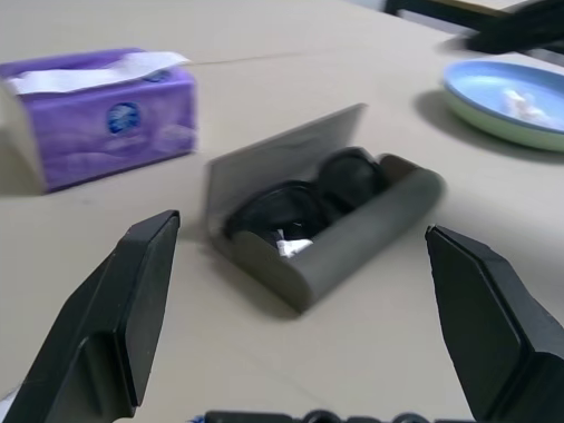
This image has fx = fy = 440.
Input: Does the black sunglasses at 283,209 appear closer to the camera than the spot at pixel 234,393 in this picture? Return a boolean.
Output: false
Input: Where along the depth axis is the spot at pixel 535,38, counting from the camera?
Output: about 9.3 in
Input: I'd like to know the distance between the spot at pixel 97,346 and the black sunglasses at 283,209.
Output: about 7.6 in
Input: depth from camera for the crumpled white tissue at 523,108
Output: about 18.5 in
